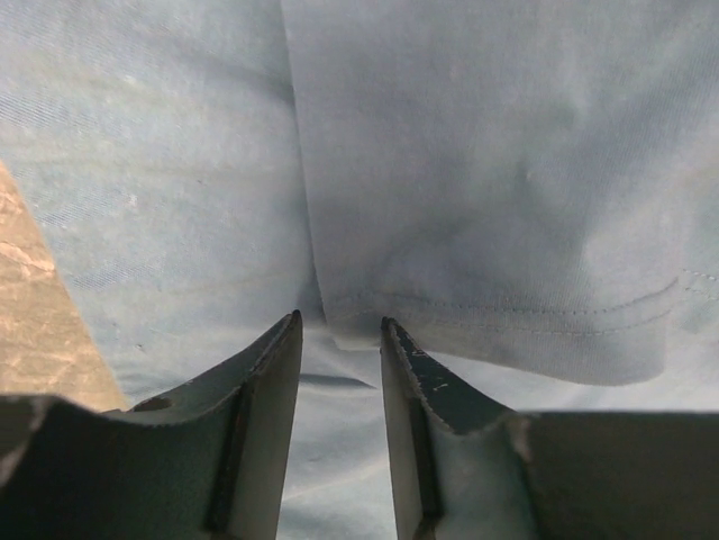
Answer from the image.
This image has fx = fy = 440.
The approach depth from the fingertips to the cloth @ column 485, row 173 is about 2 cm.
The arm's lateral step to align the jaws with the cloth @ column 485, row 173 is 4 cm right.
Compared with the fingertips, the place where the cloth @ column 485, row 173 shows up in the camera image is higher.
